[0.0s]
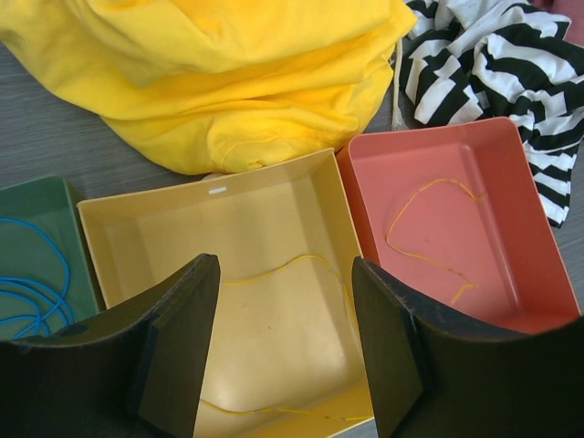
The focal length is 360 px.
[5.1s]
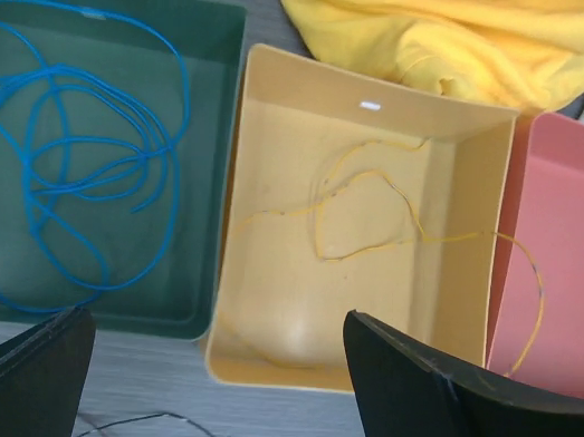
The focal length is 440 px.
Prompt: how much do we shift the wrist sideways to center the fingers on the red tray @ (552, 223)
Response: About 27.3 cm right.

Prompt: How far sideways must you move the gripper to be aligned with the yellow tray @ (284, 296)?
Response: Should be 4.5 cm right.

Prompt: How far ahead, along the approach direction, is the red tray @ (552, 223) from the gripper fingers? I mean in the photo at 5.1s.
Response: 17.5 cm in the pointing direction.

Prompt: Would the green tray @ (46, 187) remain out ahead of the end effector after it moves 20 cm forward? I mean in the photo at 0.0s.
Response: Nope

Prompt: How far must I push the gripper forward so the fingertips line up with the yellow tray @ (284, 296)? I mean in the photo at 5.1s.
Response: Around 10.6 cm to go.

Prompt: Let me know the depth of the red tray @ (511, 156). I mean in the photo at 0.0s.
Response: About 34.6 cm from the camera.

